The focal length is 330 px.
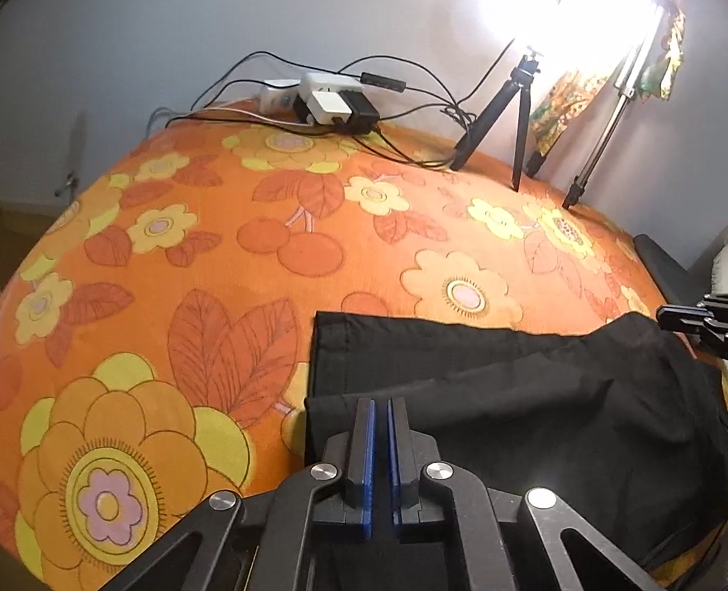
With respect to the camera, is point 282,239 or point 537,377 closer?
point 537,377

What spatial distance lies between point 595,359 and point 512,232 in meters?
0.18

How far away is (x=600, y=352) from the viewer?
0.22 meters

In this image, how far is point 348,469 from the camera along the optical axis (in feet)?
0.25

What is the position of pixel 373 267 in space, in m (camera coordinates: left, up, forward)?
(-0.007, 0.022, 0.253)

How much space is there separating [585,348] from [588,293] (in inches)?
5.04

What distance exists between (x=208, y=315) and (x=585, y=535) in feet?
0.70

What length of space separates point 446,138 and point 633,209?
1.529ft

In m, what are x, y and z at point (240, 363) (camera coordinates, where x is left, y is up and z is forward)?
(0.071, -0.038, 0.176)

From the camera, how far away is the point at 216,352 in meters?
0.18

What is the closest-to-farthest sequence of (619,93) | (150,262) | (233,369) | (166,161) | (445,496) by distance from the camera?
(445,496) → (233,369) → (150,262) → (166,161) → (619,93)

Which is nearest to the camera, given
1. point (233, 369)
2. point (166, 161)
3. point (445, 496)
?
point (445, 496)

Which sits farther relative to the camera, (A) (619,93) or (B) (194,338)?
(A) (619,93)

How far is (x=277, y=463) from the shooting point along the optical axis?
14.3 centimetres

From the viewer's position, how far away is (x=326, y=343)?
0.636 feet

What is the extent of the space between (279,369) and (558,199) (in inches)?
22.14

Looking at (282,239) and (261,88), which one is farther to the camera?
(261,88)

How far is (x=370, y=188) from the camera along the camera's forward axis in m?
0.34

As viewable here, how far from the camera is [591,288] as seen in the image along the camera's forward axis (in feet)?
1.08

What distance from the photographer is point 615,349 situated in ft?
0.73

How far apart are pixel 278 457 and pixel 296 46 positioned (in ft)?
1.87

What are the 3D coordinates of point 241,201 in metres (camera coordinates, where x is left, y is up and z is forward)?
(0.112, 0.087, 0.278)

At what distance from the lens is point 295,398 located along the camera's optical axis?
169 millimetres
